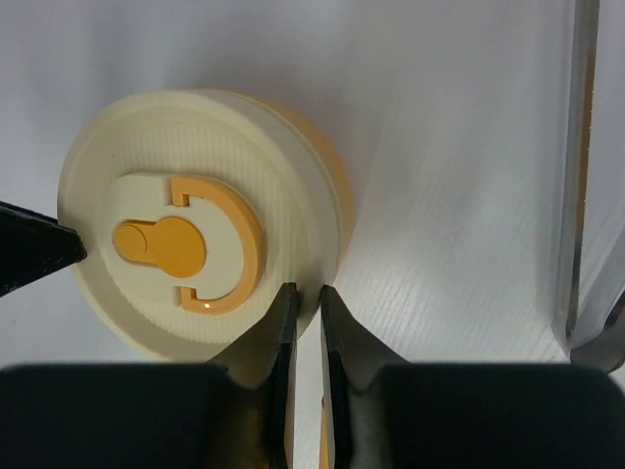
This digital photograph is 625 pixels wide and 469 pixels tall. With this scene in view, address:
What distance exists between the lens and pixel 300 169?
0.14 metres

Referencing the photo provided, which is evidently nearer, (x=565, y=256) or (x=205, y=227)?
(x=205, y=227)

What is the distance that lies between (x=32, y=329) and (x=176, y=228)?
0.22 m

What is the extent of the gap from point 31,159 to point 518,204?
280mm

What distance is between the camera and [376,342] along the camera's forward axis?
0.09 meters

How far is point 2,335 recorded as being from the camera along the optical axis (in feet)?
0.99

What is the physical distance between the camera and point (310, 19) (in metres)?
0.18

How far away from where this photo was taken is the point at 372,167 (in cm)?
19.3

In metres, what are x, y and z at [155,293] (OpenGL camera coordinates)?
(-0.064, -0.024, -0.163)

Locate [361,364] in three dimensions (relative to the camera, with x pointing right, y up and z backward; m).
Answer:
(0.009, -0.025, -0.077)

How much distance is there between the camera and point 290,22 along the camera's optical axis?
186mm

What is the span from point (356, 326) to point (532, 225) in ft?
0.40

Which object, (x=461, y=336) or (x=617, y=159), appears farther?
(x=461, y=336)

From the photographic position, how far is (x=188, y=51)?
203mm

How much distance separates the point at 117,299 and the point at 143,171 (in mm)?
59

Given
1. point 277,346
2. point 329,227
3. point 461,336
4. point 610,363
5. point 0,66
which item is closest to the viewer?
point 277,346

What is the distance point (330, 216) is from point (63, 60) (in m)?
0.19

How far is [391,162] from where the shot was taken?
0.19 meters

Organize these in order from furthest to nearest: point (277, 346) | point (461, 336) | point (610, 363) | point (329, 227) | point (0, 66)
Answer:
1. point (0, 66)
2. point (461, 336)
3. point (610, 363)
4. point (329, 227)
5. point (277, 346)

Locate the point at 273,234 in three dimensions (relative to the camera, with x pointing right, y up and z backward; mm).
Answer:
(-14, 0, -145)

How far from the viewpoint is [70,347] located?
28.4 centimetres

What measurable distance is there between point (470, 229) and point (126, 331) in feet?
0.53

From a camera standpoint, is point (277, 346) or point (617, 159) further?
point (617, 159)
